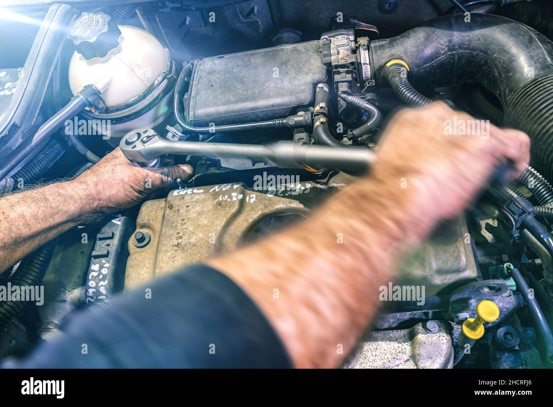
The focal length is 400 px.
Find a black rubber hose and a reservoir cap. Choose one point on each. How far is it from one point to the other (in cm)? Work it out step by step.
Black rubber hose: pixel (215, 129), depth ≈ 55.5 cm
Reservoir cap: pixel (94, 34), depth ≈ 55.6 cm
Offset in the image plane ≈ 21.1 cm
Depth offset = 55.6 - 55.5 = 0.1 cm
Total distance = √(offset in the image plane² + depth offset²) = √(21.1² + 0.1²) = 21.1 cm
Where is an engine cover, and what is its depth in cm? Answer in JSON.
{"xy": [263, 214], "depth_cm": 50.3}
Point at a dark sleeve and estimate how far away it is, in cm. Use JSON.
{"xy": [167, 328], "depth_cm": 26.0}
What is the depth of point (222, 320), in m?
0.262
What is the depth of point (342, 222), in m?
0.309
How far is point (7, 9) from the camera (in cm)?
63.8
